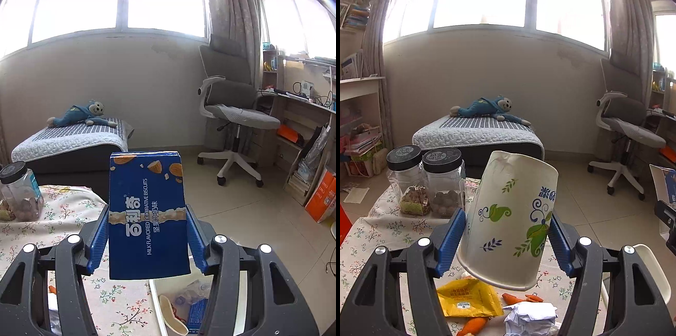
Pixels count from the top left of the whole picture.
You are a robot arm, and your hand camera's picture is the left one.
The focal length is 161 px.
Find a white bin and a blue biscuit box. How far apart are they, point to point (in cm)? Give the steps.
White bin: pixel (156, 298), depth ≈ 21.4 cm
Blue biscuit box: pixel (147, 220), depth ≈ 10.3 cm
Offset in the image plane ≈ 19.4 cm
Depth offset = 21.4 - 10.3 = 11.1 cm
Distance = sqrt(offset in the image plane^2 + depth offset^2) = sqrt(19.4^2 + 11.1^2) = 22.4 cm
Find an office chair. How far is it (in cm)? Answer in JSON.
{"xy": [235, 120], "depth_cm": 77.1}
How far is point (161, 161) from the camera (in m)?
0.120
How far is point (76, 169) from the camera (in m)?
0.637
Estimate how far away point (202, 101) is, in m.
1.078
